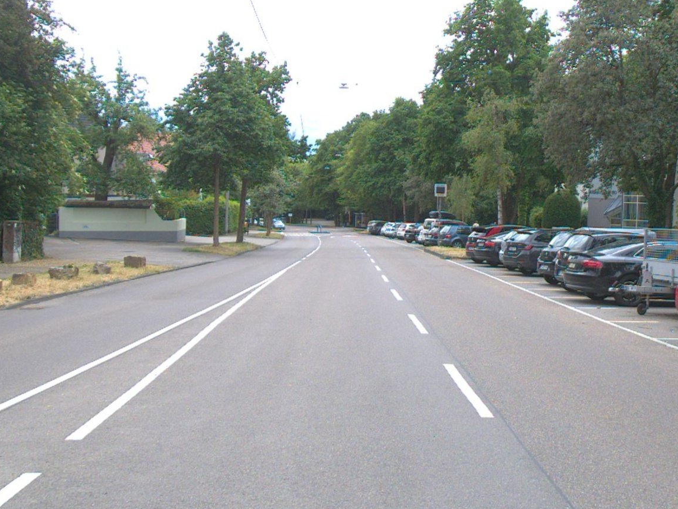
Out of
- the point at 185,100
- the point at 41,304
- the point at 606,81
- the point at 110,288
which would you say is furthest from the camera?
the point at 185,100

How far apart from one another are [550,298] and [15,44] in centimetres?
1606

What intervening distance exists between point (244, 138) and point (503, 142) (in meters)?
12.6

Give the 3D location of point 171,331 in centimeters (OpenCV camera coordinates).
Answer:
(-239, 105, 1390)

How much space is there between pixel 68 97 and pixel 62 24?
2824 mm

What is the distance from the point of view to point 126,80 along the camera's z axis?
5503 centimetres

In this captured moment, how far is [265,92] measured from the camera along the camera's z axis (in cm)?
5465

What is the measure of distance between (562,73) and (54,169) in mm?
16546

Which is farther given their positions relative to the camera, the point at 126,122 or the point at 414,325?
the point at 126,122

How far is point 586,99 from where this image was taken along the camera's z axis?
30124mm

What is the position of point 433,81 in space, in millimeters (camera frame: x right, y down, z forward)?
(6222, -10884, 62528)

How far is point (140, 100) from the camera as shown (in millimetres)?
54688

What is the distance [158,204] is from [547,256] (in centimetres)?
3623

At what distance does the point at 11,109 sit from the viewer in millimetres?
25118

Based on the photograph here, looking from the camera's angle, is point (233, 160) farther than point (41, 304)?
Yes

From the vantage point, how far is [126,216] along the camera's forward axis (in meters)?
55.1

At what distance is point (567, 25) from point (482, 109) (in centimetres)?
2616

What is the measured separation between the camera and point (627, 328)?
1512cm

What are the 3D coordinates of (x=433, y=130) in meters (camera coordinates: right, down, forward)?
(5.46, -6.85, 54.77)

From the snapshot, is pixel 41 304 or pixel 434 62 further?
pixel 434 62

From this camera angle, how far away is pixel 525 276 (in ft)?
94.2

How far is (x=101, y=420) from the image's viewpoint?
776 centimetres

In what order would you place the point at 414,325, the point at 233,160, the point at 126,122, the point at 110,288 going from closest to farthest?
the point at 414,325 < the point at 110,288 < the point at 233,160 < the point at 126,122
